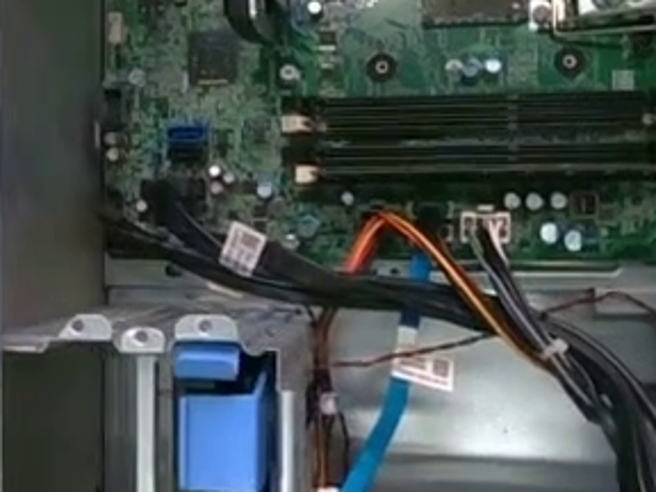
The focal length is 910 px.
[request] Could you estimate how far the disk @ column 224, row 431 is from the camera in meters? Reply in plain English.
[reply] Around 0.245 m.
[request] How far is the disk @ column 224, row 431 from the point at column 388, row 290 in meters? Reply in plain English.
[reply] It's about 0.100 m.
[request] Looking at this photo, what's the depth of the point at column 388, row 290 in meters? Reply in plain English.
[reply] I'd say 0.324 m.
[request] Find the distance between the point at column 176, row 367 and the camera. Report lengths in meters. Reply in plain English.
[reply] The point at column 176, row 367 sits about 0.240 m away.
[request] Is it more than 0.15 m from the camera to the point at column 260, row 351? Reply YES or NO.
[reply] YES
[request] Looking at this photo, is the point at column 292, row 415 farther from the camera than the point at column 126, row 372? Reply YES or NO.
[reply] NO
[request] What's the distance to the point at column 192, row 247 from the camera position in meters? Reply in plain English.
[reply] 0.329 m or so.
